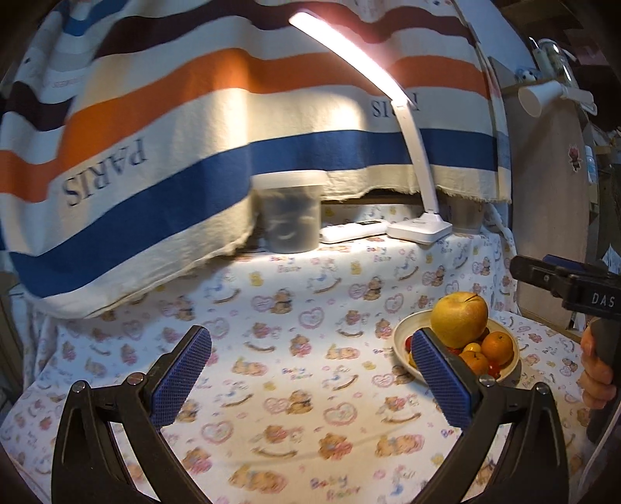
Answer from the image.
[INFO] depth to the plate @ (400, 333) (millimetres): 324
[INFO] the spot at pixel (272, 86) vs the spot at pixel (376, 140) farther: spot at pixel (376, 140)
[INFO] depth to the apple @ (460, 318) (millimetres): 257
[INFO] distant one of the spot at pixel (453, 260), the spot at pixel (189, 256): spot at pixel (453, 260)
[INFO] estimated depth of the spot at pixel (221, 358) (millimetres): 295
